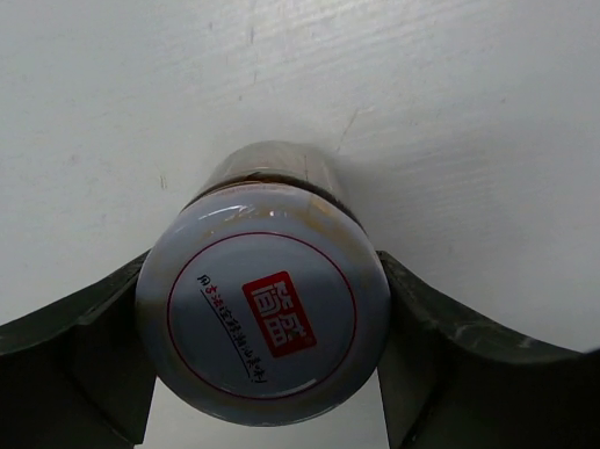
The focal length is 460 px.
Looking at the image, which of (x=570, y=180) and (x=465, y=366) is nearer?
(x=465, y=366)

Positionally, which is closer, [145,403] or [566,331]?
[145,403]

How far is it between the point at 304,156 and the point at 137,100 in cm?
8.9

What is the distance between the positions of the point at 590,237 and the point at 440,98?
0.315ft

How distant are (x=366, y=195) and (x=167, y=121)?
10.2cm

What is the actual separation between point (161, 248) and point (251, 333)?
0.098 feet

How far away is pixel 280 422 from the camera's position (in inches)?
4.80

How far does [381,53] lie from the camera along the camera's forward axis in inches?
7.86

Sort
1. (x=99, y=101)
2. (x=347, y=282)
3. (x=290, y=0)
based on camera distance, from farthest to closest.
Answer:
(x=99, y=101) > (x=290, y=0) > (x=347, y=282)

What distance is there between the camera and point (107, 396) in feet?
0.307

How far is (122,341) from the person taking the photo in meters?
0.102

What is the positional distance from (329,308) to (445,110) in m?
0.131

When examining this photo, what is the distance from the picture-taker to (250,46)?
0.204 metres

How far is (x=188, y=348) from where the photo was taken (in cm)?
11.4

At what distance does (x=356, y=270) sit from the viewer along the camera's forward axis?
4.31 inches

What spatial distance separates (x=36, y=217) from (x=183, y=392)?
171mm

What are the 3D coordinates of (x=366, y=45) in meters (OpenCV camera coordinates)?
(0.029, -0.079, 0.199)

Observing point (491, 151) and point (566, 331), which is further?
point (566, 331)

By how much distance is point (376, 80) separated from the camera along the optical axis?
203 mm

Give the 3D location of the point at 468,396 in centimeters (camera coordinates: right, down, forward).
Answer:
(2.4, 2.5, 6.6)

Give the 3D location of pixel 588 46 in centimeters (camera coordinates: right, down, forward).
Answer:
(12.2, -7.5, 19.1)

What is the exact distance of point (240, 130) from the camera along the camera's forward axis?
0.707 feet

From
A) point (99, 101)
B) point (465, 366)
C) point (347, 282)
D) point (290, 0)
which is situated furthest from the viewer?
point (99, 101)
